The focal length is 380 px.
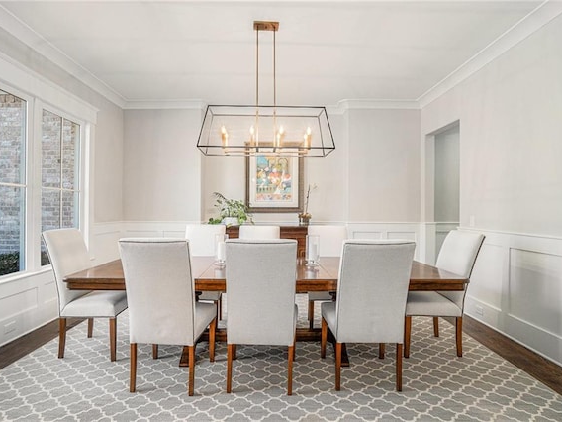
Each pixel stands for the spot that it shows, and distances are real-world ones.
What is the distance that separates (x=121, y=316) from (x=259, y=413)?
2403 mm

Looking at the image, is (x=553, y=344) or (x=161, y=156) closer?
(x=553, y=344)

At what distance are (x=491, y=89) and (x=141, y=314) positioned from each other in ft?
11.9

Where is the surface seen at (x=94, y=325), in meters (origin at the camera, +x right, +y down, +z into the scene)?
(-1.75, 1.07, 3.53)

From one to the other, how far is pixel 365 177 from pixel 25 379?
4.37 meters

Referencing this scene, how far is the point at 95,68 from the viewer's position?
13.3 feet

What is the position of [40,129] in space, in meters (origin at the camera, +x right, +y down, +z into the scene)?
(-2.22, -0.75, 3.45)

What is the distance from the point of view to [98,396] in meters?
2.21

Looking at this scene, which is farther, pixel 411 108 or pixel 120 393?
pixel 411 108

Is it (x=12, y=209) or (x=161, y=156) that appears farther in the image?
(x=161, y=156)

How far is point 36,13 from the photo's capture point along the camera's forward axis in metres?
2.89

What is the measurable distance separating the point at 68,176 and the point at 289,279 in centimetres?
306

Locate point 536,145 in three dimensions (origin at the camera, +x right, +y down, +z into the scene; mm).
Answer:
(2005, -516, 3029)

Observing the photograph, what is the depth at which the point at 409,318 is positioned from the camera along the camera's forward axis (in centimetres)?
273

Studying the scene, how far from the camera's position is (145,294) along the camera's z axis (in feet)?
7.19

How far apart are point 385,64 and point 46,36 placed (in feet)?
10.5

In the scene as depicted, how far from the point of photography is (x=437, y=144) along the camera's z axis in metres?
5.61

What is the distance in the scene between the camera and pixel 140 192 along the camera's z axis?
5.34 metres

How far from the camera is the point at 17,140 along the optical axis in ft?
10.5

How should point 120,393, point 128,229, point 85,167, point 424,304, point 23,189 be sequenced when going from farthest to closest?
point 128,229 → point 85,167 → point 23,189 → point 424,304 → point 120,393

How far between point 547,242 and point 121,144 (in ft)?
16.4

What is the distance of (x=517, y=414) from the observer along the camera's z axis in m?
2.08

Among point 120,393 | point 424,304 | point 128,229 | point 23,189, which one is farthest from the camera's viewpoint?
point 128,229
